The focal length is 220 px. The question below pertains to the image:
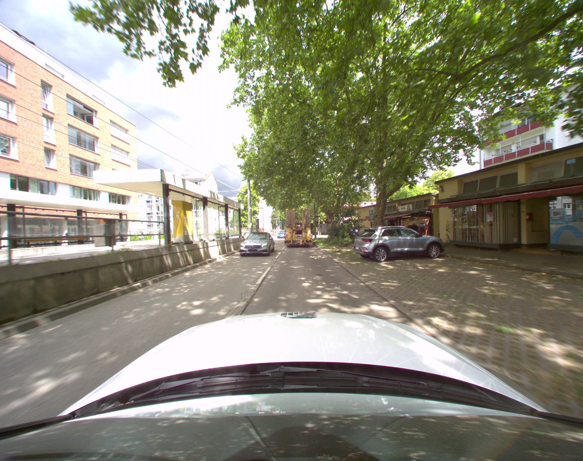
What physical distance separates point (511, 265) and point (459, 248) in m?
5.41

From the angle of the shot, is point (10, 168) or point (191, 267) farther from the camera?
point (10, 168)

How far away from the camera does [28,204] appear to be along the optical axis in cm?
1133

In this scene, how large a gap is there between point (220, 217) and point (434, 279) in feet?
39.3

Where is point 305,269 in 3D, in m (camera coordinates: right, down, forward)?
(0.41, 1.60, 8.71)

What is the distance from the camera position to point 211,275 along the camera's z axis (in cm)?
799

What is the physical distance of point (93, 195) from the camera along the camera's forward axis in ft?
75.2

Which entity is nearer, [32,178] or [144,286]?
[144,286]

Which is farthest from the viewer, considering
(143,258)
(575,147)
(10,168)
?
(10,168)

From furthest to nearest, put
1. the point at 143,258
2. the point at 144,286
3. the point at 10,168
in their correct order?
the point at 10,168, the point at 143,258, the point at 144,286

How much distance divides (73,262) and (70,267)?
3.9 inches

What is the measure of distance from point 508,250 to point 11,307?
1599cm

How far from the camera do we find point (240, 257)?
13.1m

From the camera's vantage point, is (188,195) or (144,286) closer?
(144,286)

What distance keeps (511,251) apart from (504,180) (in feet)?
11.9

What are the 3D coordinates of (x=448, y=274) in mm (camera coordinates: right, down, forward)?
(4765, 1390, 6815)

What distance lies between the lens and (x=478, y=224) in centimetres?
1133

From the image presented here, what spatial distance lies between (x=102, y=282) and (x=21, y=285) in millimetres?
1553

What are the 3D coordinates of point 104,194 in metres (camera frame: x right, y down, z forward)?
(-21.09, -3.75, 24.02)

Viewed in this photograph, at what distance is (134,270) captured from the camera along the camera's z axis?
628cm

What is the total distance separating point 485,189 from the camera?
35.6 ft

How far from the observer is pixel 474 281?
580 cm

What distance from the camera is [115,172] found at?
7564 mm
